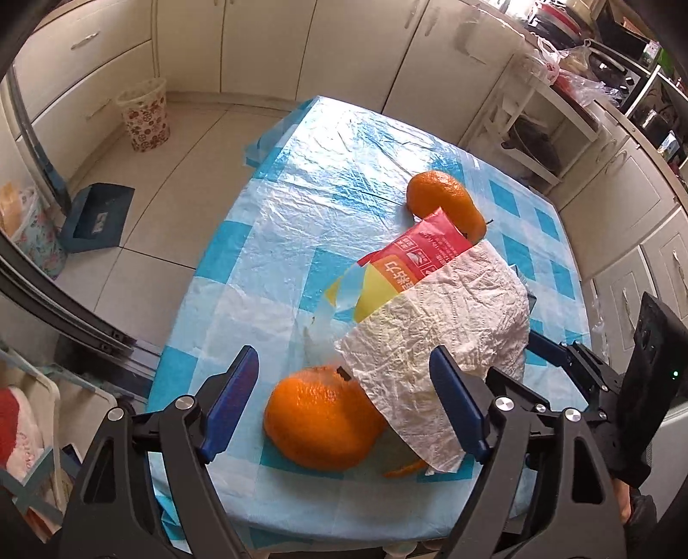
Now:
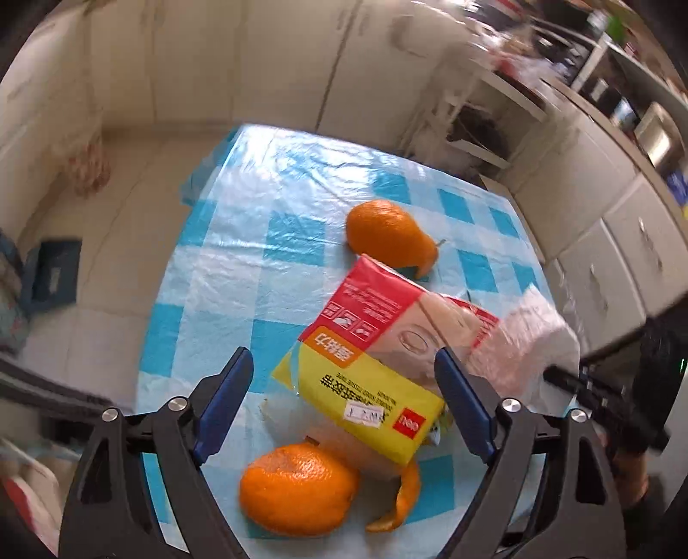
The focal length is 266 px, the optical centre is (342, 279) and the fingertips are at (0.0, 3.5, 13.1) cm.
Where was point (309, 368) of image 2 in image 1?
[371, 287]
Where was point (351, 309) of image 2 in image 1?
[424, 249]
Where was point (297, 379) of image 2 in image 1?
[359, 295]
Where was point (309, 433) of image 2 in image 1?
[343, 365]
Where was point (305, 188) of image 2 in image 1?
[372, 155]
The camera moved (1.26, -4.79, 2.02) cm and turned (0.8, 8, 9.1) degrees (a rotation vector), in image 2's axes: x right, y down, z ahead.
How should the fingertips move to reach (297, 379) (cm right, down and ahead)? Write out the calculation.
Match in image 1: (359, 295)
Lens distortion: too large to triangulate
Estimated depth ≈ 15.1 cm
Right of the camera ≈ -2.7 cm
Down from the camera ≈ 6.0 cm
Offset = (right, down, depth) - fingertips = (-2.7, 6.0, 15.1) - (0.0, 3.5, 13.1) = (-2.7, 2.5, 2.0) cm
Between the fingers? no
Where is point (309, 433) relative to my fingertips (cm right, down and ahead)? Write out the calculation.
Match in image 1: (343, 365)
Lens distortion: too large to triangulate
Estimated depth ≈ 14.5 cm
Right of the camera ≈ -2.0 cm
Down from the camera ≈ 9.6 cm
Offset = (right, down, depth) - fingertips = (-2.0, 9.6, 14.5) - (0.0, 3.5, 13.1) = (-2.0, 6.1, 1.4) cm
Between the fingers? no
